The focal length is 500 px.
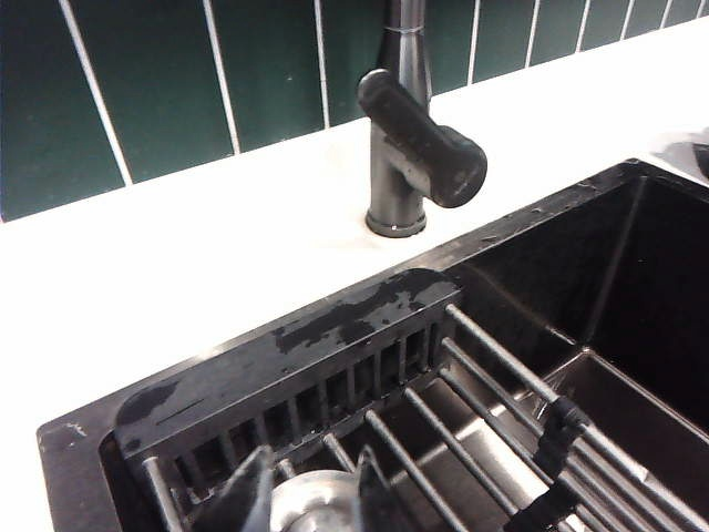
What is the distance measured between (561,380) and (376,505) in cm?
48.8

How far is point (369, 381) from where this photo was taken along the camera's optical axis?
12.86 inches

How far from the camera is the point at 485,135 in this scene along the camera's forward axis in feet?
1.672

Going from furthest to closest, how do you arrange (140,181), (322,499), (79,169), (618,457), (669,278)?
1. (669,278)
2. (140,181)
3. (79,169)
4. (322,499)
5. (618,457)

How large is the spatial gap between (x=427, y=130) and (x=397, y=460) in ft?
0.656

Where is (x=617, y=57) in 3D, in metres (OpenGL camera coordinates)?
(0.279, 0.232, -0.557)

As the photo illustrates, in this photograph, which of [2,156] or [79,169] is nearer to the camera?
[2,156]

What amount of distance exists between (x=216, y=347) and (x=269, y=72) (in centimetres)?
19.3

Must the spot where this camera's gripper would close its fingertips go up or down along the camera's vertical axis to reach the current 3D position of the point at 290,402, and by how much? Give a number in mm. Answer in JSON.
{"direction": "down", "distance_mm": 39}

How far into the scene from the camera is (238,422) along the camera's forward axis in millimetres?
269

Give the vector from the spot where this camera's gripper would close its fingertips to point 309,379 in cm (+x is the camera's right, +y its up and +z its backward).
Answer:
(-2.1, -2.5, -18.8)

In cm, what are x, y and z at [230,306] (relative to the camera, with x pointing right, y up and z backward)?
(-8.6, -2.5, -32.6)

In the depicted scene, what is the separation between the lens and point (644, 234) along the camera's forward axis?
451 millimetres

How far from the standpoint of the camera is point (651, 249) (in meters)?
0.450

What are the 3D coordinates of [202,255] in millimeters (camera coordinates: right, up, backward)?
(-119, 9, -370)

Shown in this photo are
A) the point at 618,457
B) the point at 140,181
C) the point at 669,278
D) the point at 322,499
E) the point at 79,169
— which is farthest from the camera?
the point at 669,278

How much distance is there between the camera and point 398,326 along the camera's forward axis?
0.998 ft

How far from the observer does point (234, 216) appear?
0.382m

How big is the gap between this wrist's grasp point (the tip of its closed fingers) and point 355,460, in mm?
242

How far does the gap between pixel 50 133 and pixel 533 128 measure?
16.95 inches

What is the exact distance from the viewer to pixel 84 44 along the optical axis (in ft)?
0.925

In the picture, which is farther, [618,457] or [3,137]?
[3,137]

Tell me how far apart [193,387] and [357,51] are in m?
0.268

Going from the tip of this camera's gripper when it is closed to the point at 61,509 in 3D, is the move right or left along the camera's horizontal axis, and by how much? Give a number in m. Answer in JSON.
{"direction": "left", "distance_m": 0.123}

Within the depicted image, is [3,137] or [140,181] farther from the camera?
[140,181]

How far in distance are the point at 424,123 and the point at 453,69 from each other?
0.216 meters

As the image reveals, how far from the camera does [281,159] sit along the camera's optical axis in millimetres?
382
